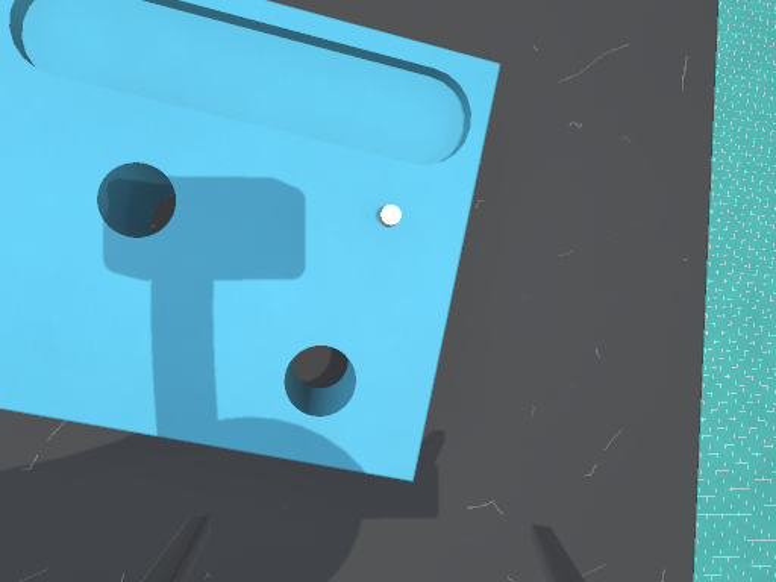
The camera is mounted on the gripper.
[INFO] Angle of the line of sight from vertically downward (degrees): 7 degrees
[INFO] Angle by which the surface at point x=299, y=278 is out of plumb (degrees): 90 degrees
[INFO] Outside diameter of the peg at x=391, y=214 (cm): 0.6 cm
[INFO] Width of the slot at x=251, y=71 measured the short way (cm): 3.0 cm
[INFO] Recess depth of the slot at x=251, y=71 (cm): 0.7 cm
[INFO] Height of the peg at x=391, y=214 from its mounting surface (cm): 0.7 cm
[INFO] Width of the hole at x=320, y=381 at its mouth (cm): 2.1 cm
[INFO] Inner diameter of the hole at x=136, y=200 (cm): 2.1 cm
